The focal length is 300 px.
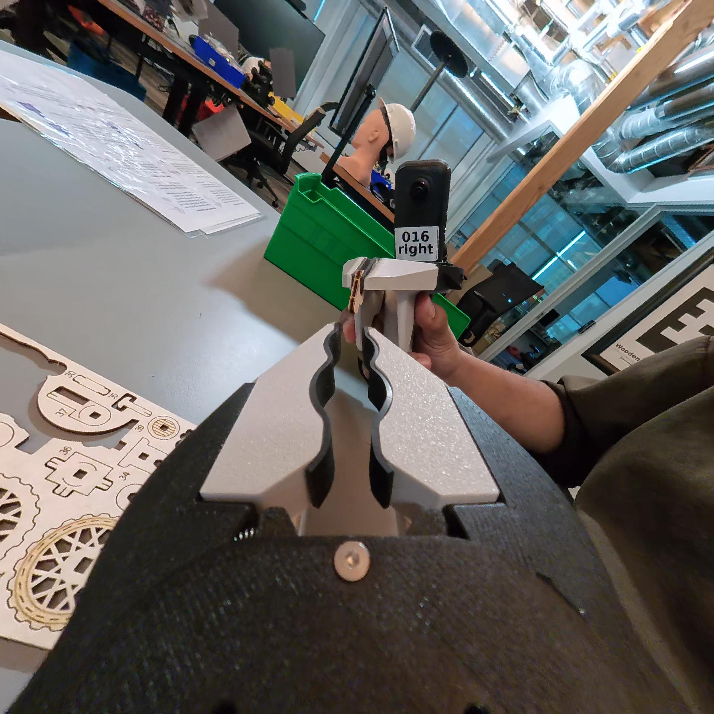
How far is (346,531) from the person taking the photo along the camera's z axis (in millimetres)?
179

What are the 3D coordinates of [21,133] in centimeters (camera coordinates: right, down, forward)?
(-28.1, -18.7, 25.1)

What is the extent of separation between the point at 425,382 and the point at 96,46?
3.52 metres

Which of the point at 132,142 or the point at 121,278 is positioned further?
the point at 132,142

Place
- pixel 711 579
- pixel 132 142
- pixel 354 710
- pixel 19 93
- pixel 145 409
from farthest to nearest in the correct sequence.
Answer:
1. pixel 132 142
2. pixel 19 93
3. pixel 711 579
4. pixel 145 409
5. pixel 354 710

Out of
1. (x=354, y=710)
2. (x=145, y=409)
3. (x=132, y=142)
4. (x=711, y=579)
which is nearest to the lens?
(x=354, y=710)

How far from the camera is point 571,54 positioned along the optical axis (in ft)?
10.25

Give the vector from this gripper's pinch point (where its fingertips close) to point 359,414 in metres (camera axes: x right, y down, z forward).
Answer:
(0.003, 0.067, 0.120)

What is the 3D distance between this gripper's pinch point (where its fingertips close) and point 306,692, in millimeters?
128

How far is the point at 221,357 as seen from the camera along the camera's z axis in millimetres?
215

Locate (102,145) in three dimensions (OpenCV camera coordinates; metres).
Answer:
(-0.274, -0.228, 0.322)

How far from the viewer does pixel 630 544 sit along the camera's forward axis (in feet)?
0.80

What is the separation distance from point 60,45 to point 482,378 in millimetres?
3716

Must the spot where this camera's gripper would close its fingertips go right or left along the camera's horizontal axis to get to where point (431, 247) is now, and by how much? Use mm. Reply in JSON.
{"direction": "right", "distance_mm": 67}

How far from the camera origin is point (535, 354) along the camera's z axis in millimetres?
4639

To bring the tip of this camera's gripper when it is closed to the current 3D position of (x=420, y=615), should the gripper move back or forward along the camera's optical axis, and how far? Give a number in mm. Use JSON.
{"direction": "back", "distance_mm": 108}

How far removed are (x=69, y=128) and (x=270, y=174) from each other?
13.706 ft

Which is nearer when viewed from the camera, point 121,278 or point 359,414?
point 121,278

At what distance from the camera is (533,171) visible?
240.4cm

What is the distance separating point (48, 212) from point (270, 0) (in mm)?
6633

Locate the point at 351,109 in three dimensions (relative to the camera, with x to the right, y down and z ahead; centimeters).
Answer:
(-2.0, -84.9, 102.9)

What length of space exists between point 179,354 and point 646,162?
4331 mm

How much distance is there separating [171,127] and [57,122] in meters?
0.27

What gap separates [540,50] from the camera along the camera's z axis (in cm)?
316.8

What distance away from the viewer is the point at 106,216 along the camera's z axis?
0.24m

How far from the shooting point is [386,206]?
1.58 meters

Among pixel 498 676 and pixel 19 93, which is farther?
pixel 19 93
